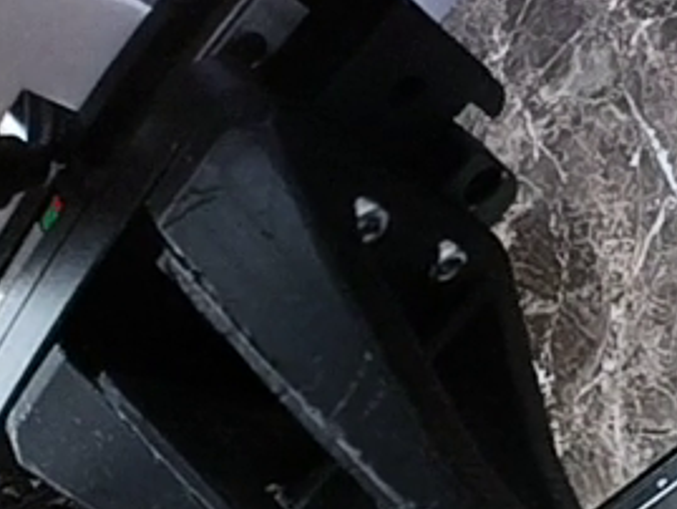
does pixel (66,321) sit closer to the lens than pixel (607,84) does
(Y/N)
Y
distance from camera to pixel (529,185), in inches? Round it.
around 19 in
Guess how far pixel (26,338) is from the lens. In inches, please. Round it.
around 5 in
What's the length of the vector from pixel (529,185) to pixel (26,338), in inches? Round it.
around 16 in
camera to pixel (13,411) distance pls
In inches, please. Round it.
around 5 in
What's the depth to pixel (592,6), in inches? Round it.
around 20 in
